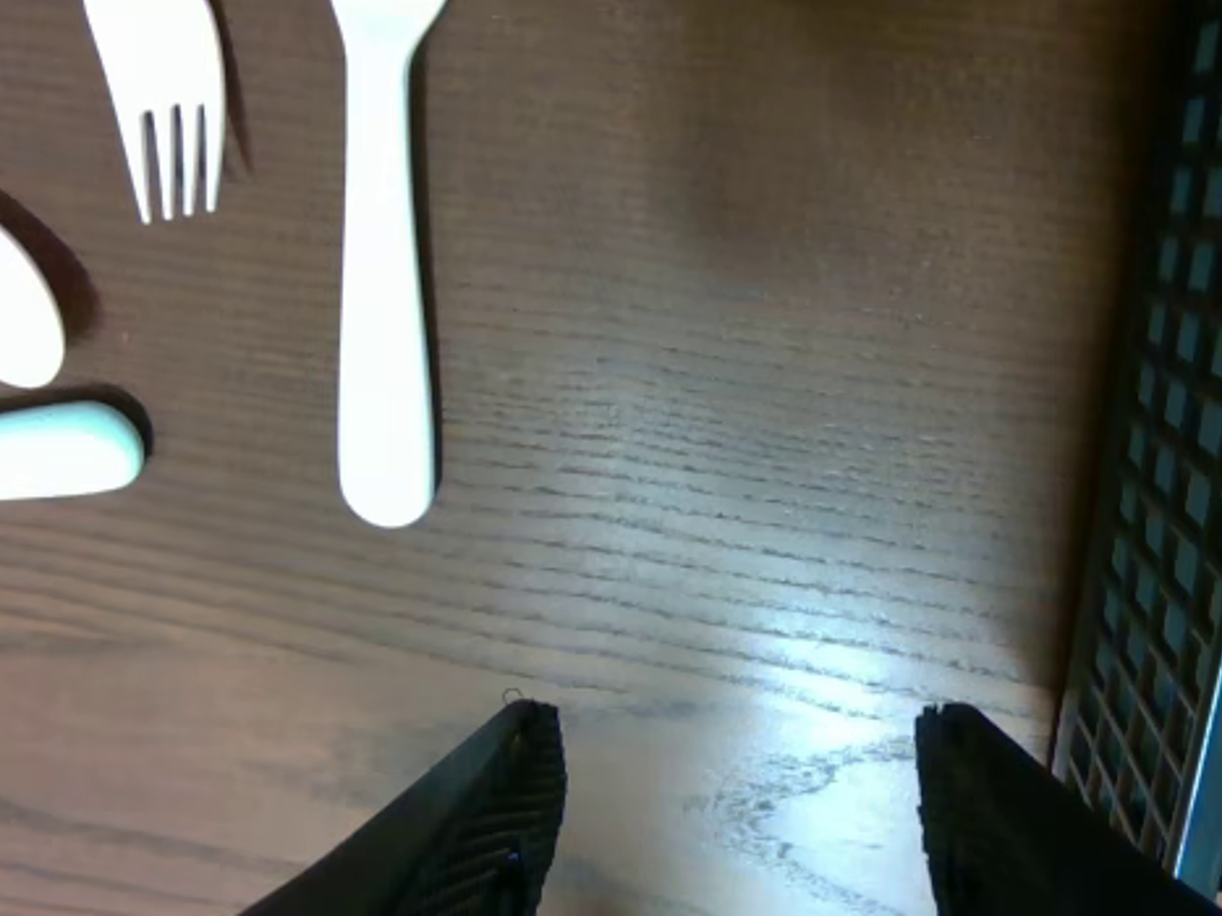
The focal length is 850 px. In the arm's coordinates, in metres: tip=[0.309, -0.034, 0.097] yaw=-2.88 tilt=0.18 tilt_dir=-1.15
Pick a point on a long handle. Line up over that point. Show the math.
Long handle: pixel (388, 475)
Where the gripper would land: (738, 462)
Error right in the image ~ -0.082 m
Error up in the image ~ -0.003 m
Image right, in the arm's axes = (cos(yaw), sin(yaw)) = (cos(-2.88), sin(-2.88)) = (-0.966, -0.259)
Image up, in the arm's axes = (-sin(yaw), cos(yaw)) = (0.259, -0.966)
Move = error right * image right + error up * image up = -0.082 * (-0.966, -0.259) + (-0.003) * (0.259, -0.966) = (0.078, 0.024) m
Target = tip + move = (0.309, -0.034) + (0.078, 0.024) = (0.387, -0.010) m
Distance to move = sqrt(0.078**2 + 0.024**2) = 0.082 m
Lined up before the move (within 0.02 m)? 0.082 >= 0.02, so no
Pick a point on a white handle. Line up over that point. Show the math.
White handle: pixel (56, 448)
Where the gripper would land: (738, 462)
Error right in the image ~ -0.161 m
Error up in the image ~ 0.003 m
Image right, in the arm's axes = (cos(yaw), sin(yaw)) = (cos(-2.88), sin(-2.88)) = (-0.966, -0.259)
Image up, in the arm's axes = (-sin(yaw), cos(yaw)) = (0.259, -0.966)
Move = error right * image right + error up * image up = -0.161 * (-0.966, -0.259) + 0.003 * (0.259, -0.966) = (0.156, 0.039) m
Target = tip + move = (0.309, -0.034) + (0.156, 0.039) = (0.465, 0.005) m
Distance to move = sqrt(0.156**2 + 0.039**2) = 0.161 m
Lined up before the move (within 0.02 m)? 0.161 >= 0.02, so no
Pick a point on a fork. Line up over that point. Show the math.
Fork: pixel (174, 100)
Where the gripper would land: (738, 462)
Error right in the image ~ -0.120 m
Error up in the image ~ 0.079 m
Image right, in the arm's axes = (cos(yaw), sin(yaw)) = (cos(-2.88), sin(-2.88)) = (-0.966, -0.259)
Image up, in the arm's axes = (-sin(yaw), cos(yaw)) = (0.259, -0.966)
Move = error right * image right + error up * image up = -0.120 * (-0.966, -0.259) + 0.079 * (0.259, -0.966) = (0.136, -0.045) m
Target = tip + move = (0.309, -0.034) + (0.136, -0.045) = (0.445, -0.079) m
Distance to move = sqrt(0.136**2 + (-0.045)**2) = 0.143 m
Lined up before the move (within 0.02 m)? 0.143 >= 0.02, so no
